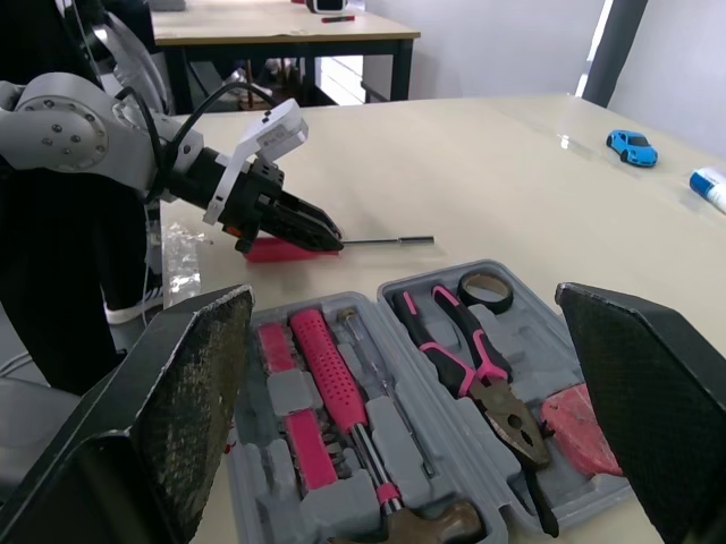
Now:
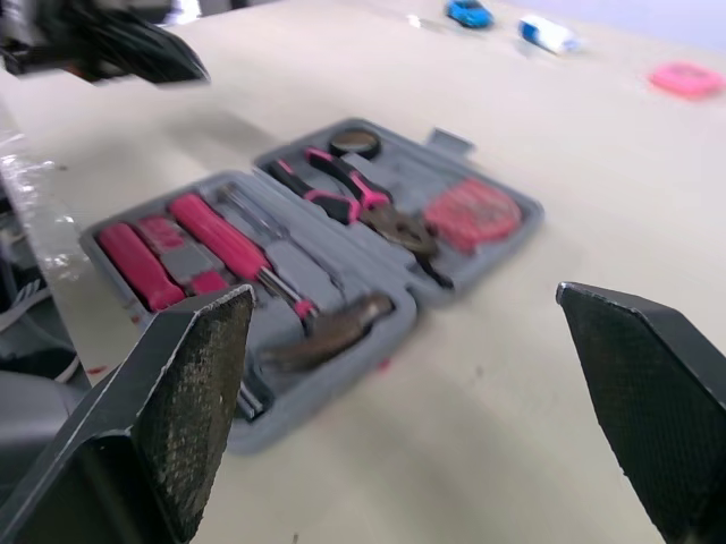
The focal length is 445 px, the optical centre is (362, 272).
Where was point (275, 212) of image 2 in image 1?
[386, 356]
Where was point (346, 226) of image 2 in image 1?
[454, 398]
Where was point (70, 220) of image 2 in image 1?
hidden
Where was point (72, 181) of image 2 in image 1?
[216, 257]
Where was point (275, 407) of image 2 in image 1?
out of view
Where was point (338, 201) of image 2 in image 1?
[453, 362]
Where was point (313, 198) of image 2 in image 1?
[428, 350]
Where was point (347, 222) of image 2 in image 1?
[457, 394]
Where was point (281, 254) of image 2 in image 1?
[381, 412]
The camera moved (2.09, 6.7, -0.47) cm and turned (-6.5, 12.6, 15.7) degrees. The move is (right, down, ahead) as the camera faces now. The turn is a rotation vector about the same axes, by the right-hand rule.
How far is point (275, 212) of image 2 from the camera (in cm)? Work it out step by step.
In image 1: (386, 356)
Lens distortion: small
Corrected for the turn = (386, 356) rotated by (6.5, -12.6, -15.7) degrees = (304, 309)
Parallax in y = 309 - 212 = 97 px
Pixels from centre = 309 - 272 = 37 px
Depth = (focal length * move down - pixels from centre * move ahead) / parallax = (445 * 6.7 - 37 * (-0.47)) / 97 = (2981.5 - (-17.39)) / 97 = 2998.89 / 97 = 30.9 cm
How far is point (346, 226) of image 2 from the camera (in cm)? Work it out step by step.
In image 1: (454, 398)
Lens distortion: small
Corrected for the turn = (454, 398) rotated by (6.5, -12.6, -15.7) degrees = (377, 328)
Parallax in y = 328 - 226 = 102 px
Pixels from centre = 328 - 272 = 56 px
Depth = (focal length * move down - pixels from centre * move ahead) / parallax = (445 * 6.7 - 56 * (-0.47)) / 102 = (2981.5 - (-26.32)) / 102 = 3007.82 / 102 = 29.5 cm
